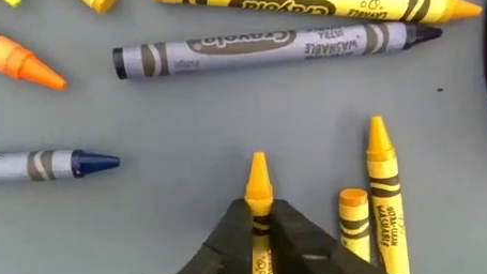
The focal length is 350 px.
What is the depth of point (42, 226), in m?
0.103
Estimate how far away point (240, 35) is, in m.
0.093
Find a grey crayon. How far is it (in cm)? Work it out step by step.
Position in the image: (232, 51)
Opposite edges: (115, 63), (440, 30)
Size in the image = √((440 − 115)² + (63 − 30)²) = 327 px
True size ≈ 9.0 cm
Depth = focal length × true size / size in the image = 350 × 9.0 / 327 = 9.6 cm
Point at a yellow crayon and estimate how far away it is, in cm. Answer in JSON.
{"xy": [382, 164], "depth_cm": 10.4}
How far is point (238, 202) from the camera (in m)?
0.104
